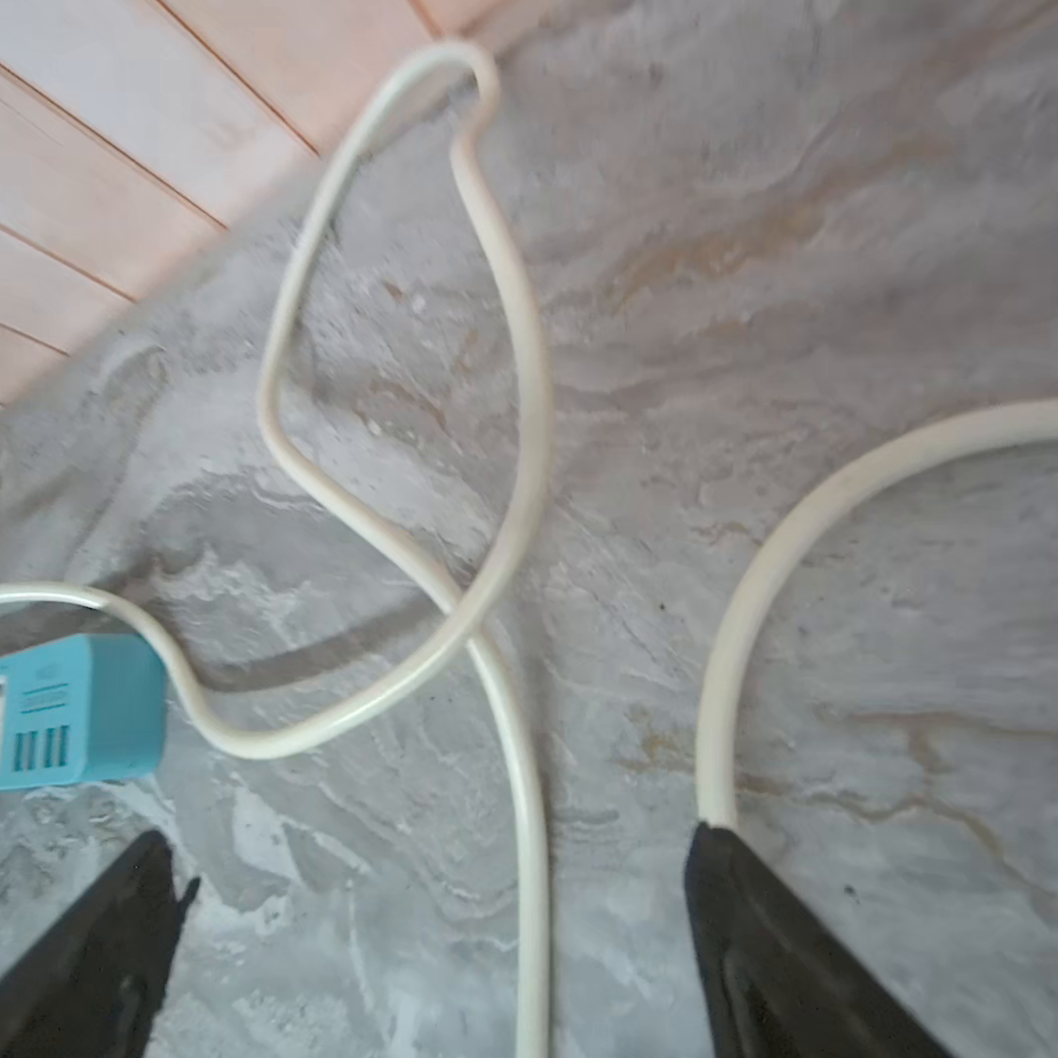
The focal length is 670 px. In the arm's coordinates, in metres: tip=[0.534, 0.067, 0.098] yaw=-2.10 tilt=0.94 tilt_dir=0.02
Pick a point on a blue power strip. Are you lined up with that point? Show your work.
Blue power strip: at (50, 715)
Where the gripper would land if lowered straight down: (638, 807)
Error right in the picture: about -0.216 m
Error up in the picture: about 0.016 m
Picture right, in the arm's axes = (cos(yaw), sin(yaw)) = (cos(-2.10), sin(-2.10)) = (-0.505, -0.863)
Picture up, in the arm's axes = (-sin(yaw), cos(yaw)) = (0.863, -0.505)
Move = error right * picture right + error up * picture up = -0.216 * (-0.505, -0.863) + 0.016 * (0.863, -0.505) = (0.123, 0.178) m
Goal = tip + move = (0.534, 0.067) + (0.123, 0.178) = (0.657, 0.245) m
Distance to move = sqrt(0.123^2 + 0.178^2) = 0.216 m
Lined up (within 0.02 m)? 0.216 >= 0.02, so no
